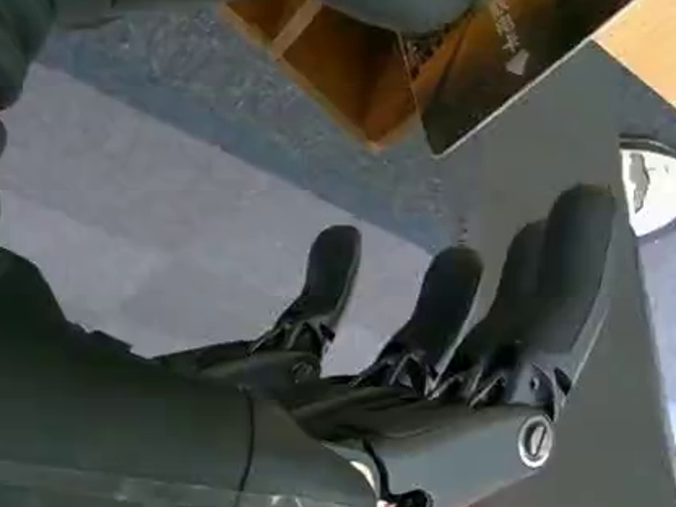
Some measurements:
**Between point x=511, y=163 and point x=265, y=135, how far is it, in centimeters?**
Roughly 74.4 cm

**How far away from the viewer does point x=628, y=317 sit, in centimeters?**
Roughly 77.9 cm

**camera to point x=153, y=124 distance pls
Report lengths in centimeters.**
Roughly 150.9 cm

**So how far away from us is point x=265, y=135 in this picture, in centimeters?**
Roughly 151.1 cm

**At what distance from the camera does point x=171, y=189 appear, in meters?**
Roughly 1.687 m

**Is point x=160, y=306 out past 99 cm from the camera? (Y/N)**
Y

